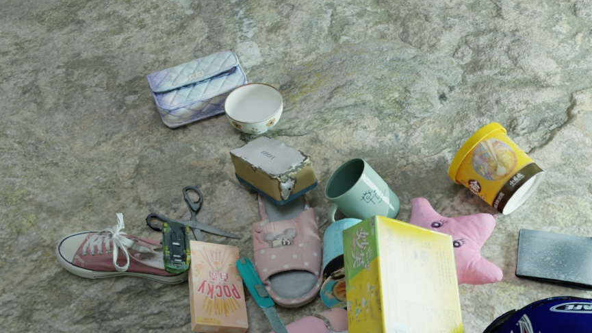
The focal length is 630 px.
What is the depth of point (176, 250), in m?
0.974
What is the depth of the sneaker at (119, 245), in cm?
103.2
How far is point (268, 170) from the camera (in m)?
1.067
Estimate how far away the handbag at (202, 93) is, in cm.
127.9
